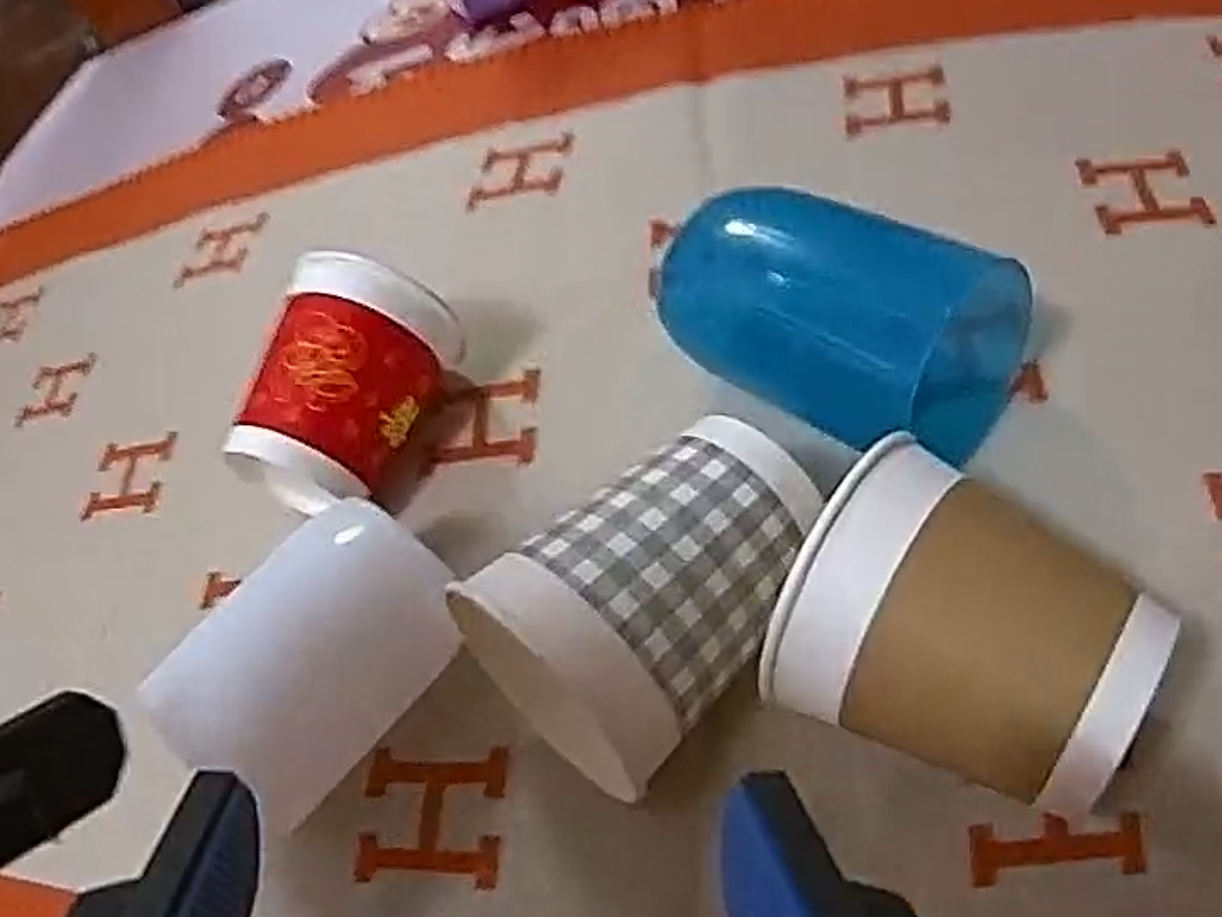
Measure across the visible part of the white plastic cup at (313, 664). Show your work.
Physical size ≈ 6.1 cm
Edges: (233, 589), (387, 734)
Apparent size = √((387 - 233)² + (734 - 589)²) = 212 px
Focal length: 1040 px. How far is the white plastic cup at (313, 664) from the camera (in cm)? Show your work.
Depth = focal length × physical size / apparent size = 1040 × 6.1 / 212 = 29.9 cm
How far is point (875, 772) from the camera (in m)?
0.247
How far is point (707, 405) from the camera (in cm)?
33.7
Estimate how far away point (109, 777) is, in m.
0.147
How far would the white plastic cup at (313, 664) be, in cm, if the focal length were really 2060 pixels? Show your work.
Depth = focal length × physical size / apparent size = 2060 × 6.1 / 212 = 59.3 cm
